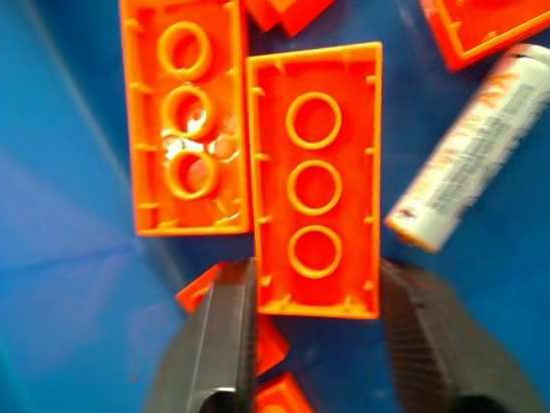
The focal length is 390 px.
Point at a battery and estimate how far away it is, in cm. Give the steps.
Pixel: (529, 75)
Edges: (453, 125), (503, 163)
Size in the image = sqrt((503 - 453)^2 + (163 - 125)^2) = 63 px
Real size: about 1.4 cm
Depth = focal length * real size / size in the image = 390 * 1.4 / 63 = 8.7 cm
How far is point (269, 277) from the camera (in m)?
0.094
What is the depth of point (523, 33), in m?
0.085
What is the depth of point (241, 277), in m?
0.079
